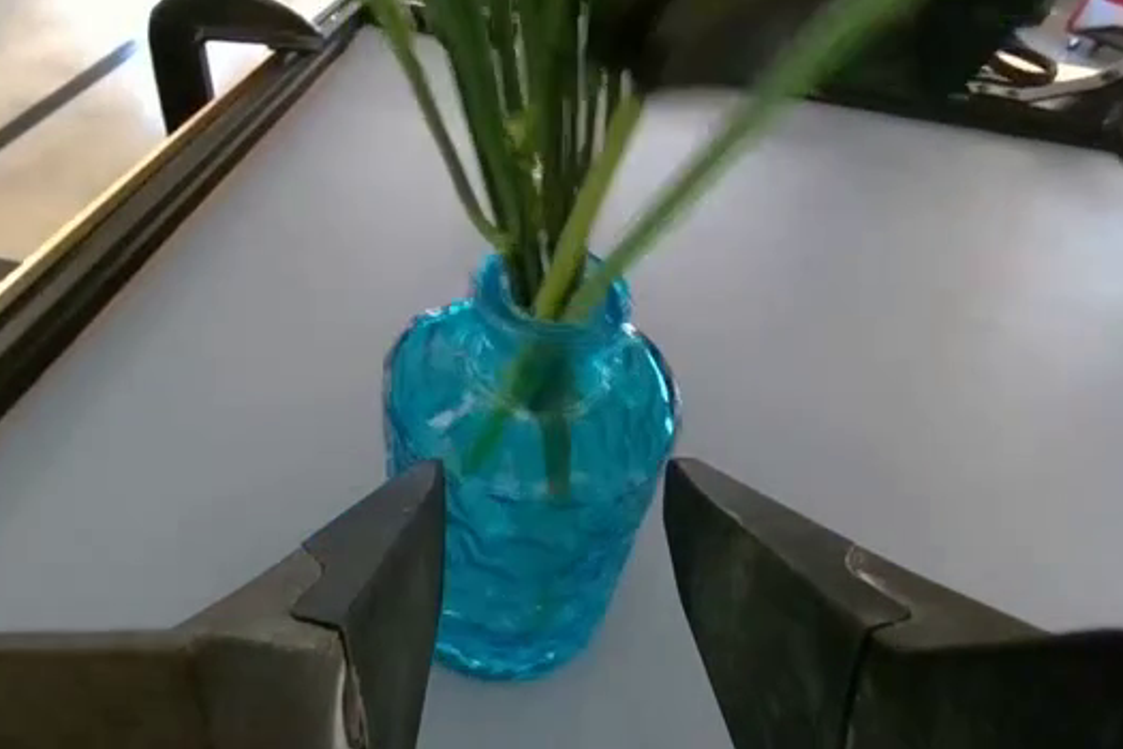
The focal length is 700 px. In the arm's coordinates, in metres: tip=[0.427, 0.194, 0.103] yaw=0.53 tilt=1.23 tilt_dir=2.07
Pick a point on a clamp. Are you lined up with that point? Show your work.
Clamp: at (221, 24)
Spot straight below the gripper: (504, 747)
Offset right in the image: about -0.167 m
Offset up in the image: about 0.366 m
Image right, in the arm's axes = (cos(yaw), sin(yaw)) = (cos(0.53), sin(0.53)) = (0.863, 0.506)
Image up, in the arm's axes = (-sin(yaw), cos(yaw)) = (-0.506, 0.863)
Move = offset right * image right + offset up * image up = -0.167 * (0.863, 0.506) + 0.366 * (-0.506, 0.863) = (-0.329, 0.231) m
Goal = tip + move = (0.427, 0.194) + (-0.329, 0.231) = (0.098, 0.425) m
Length of the move = sqrt((-0.329)^2 + 0.231^2) = 0.402 m
Lined up (within 0.02 m)? 0.402 >= 0.02, so no
